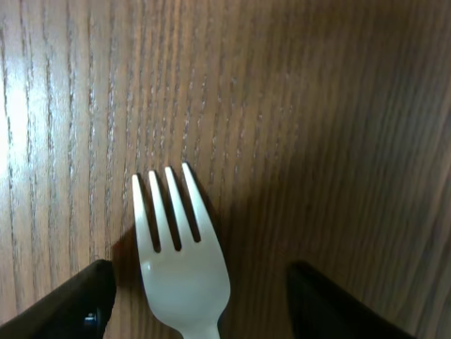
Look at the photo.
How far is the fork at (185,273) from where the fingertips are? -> roughly 0.005 m
